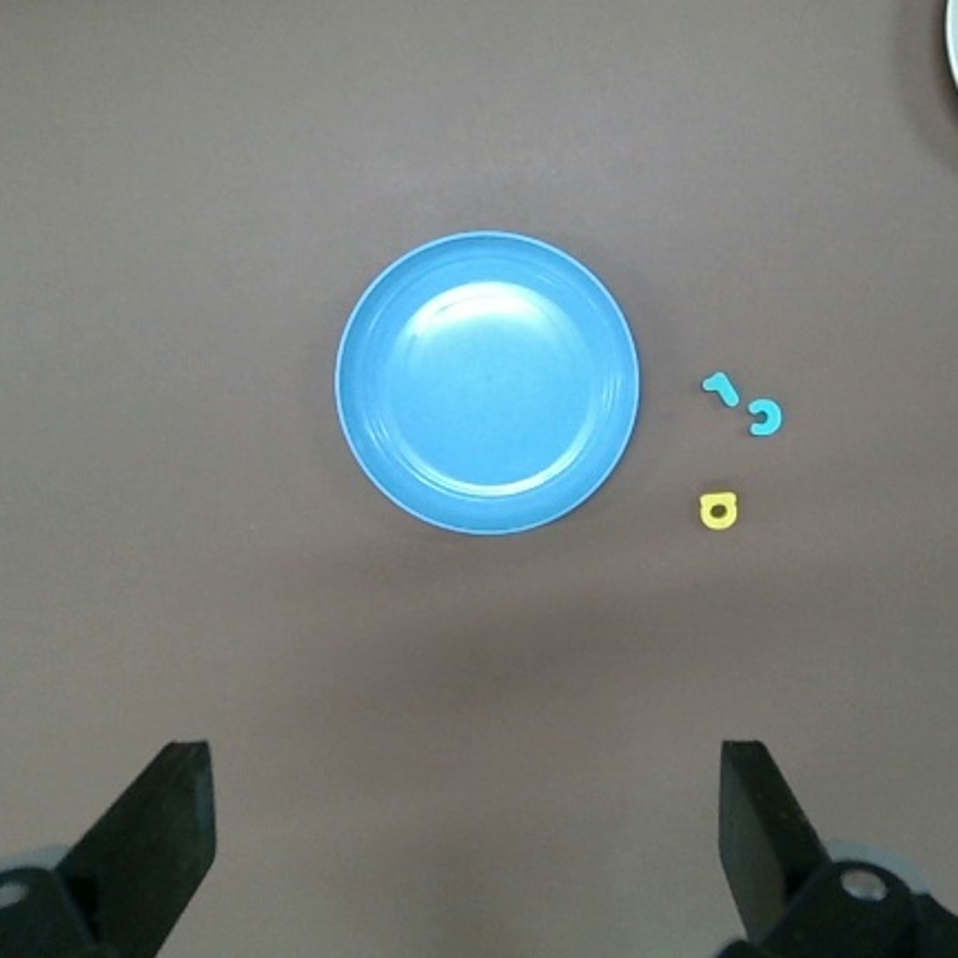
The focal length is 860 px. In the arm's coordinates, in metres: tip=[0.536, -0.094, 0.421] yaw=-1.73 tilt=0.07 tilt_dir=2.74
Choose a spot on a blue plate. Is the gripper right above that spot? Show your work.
Blue plate: pixel (488, 369)
Spot straight below the gripper: (519, 431)
Gap right in the picture: about -0.020 m
Gap up in the picture: about 0.042 m
Picture right, in the arm's axes = (cos(yaw), sin(yaw)) = (cos(-1.73), sin(-1.73)) = (-0.159, -0.987)
Picture up, in the arm's axes = (-sin(yaw), cos(yaw)) = (0.987, -0.159)
Move = gap right * picture right + gap up * picture up = -0.020 * (-0.159, -0.987) + 0.042 * (0.987, -0.159) = (0.045, 0.013) m
New position = tip + move = (0.536, -0.094) + (0.045, 0.013) = (0.581, -0.081) m
Length of the move = sqrt(0.045^2 + 0.013^2) = 0.047 m
Lined up (within 0.02 m)? 0.047 >= 0.02, so no
